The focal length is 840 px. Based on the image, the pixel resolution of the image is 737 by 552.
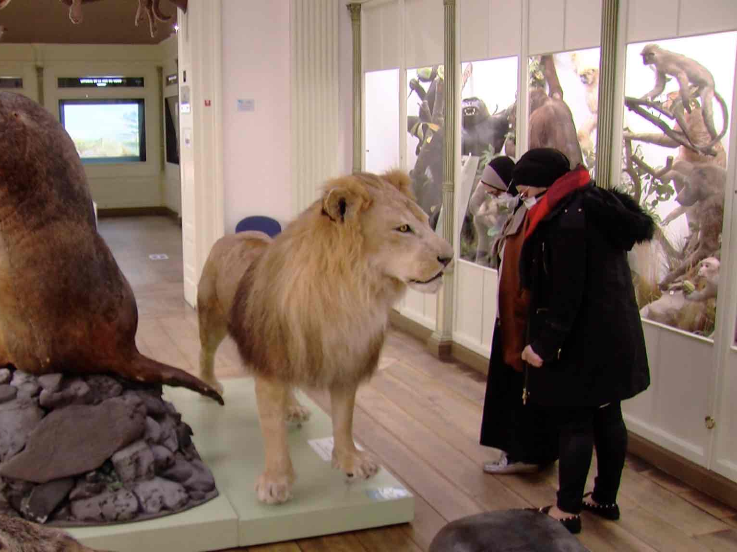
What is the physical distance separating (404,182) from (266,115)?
4035 millimetres

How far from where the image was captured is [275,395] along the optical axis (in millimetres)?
2980

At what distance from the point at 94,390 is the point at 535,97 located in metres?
2.83

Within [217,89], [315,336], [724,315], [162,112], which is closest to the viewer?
[315,336]

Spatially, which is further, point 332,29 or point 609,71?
point 332,29

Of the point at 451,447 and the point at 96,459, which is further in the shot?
the point at 451,447

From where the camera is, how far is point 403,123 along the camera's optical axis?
241 inches

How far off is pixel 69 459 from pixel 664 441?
2.53 meters

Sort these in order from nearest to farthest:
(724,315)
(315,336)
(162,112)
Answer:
(315,336) → (724,315) → (162,112)

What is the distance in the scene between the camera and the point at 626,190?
3.99 meters

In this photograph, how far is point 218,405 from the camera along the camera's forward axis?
4097 mm

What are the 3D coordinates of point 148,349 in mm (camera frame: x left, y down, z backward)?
(1511, 501, -5715)

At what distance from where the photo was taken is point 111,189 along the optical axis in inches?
552

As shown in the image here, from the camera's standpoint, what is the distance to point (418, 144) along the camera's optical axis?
19.5ft

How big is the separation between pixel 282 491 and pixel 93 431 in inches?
28.2

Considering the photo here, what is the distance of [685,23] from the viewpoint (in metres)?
3.55

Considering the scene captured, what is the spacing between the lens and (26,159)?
2.86 metres

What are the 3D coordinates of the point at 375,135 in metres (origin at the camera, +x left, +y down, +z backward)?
(-0.06, -1.10, -6.61)

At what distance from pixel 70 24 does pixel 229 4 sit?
6.44 meters

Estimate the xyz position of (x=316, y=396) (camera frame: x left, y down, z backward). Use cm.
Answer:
(29, 67, -469)

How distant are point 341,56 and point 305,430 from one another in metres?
3.86

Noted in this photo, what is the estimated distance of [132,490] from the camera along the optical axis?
2.97 meters

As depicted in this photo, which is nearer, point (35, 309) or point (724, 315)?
point (35, 309)
